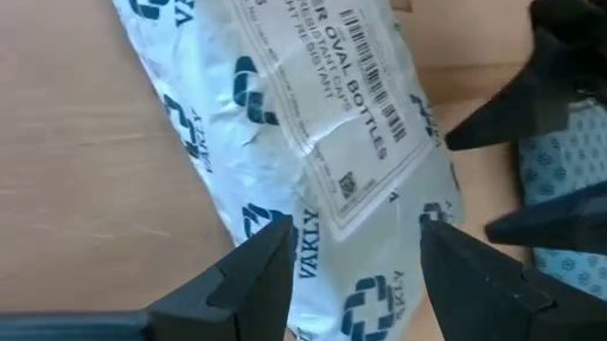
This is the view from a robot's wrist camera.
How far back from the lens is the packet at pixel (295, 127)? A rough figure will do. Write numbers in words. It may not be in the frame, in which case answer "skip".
Twelve centimetres
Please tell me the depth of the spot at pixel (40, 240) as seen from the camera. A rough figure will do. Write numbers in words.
Twelve centimetres
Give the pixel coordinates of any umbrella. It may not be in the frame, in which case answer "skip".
skip
